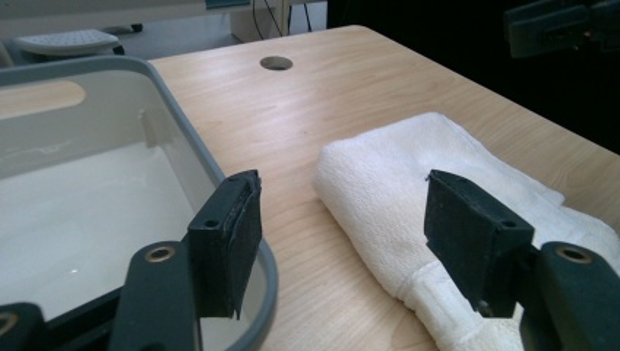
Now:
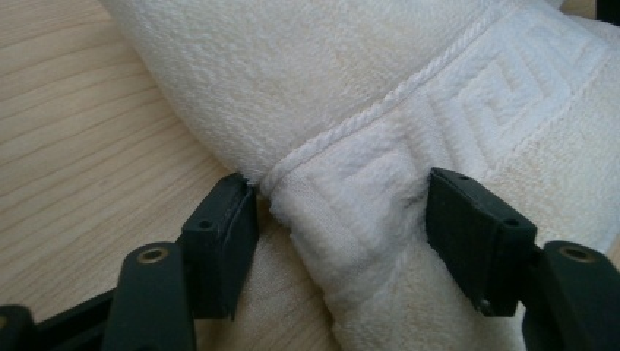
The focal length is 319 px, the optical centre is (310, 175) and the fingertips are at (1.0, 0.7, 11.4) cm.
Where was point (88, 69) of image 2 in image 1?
[309, 227]
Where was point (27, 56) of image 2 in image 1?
[283, 220]
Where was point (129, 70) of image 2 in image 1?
[326, 228]
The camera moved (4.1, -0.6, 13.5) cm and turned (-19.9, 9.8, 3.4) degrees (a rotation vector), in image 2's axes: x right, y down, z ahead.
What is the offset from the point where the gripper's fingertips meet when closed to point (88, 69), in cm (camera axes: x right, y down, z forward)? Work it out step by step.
Match in image 1: (309, 227)
Lens distortion: small
Corrected for the turn = (309, 227) rotated by (19.9, -9.8, -3.4) degrees = (253, 116)
Disparity in x = 253 - 88 = 165 px
Pixels from centre = 253 - 310 = -57 px
Depth = (focal length * move right - pixels from centre * move ahead) / disparity = (319 * 4.1 - (-57) * 13.5) / 165 = (1307.9 - (-769.5)) / 165 = 2077.4 / 165 = 12.6 cm
Right of the camera ~ -8.9 cm
Down from the camera ~ -4.3 cm
Offset = (right, down, depth) - fingertips = (-8.9, -4.3, 12.6) - (1.0, 0.7, 11.4) = (-9.9, -5.0, 1.2) cm
Would the fingertips close on that exact spot? no
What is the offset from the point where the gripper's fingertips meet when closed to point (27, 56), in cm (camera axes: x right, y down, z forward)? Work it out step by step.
Match in image 1: (283, 220)
Lens distortion: small
Corrected for the turn = (283, 220) rotated by (19.9, -9.8, -3.4) degrees = (225, 111)
Disparity in x = 225 - 27 = 198 px
Pixels from centre = 225 - 310 = -85 px
Depth = (focal length * move right - pixels from centre * move ahead) / disparity = (319 * 4.1 - (-85) * 13.5) / 198 = (1307.9 - (-1147.5)) / 198 = 2455.4 / 198 = 12.4 cm
Right of the camera = (x - centre x) * depth / focal length = (27 - 310) * 12.4 / 319 = -11.0 cm
Down from the camera = (y - centre y) * depth / focal length = (56 - 175) * 12.4 / 319 = -4.6 cm
Offset = (right, down, depth) - fingertips = (-11.0, -4.6, 12.4) - (1.0, 0.7, 11.4) = (-12.0, -5.3, 1.0) cm
Would the fingertips close on that exact spot? no
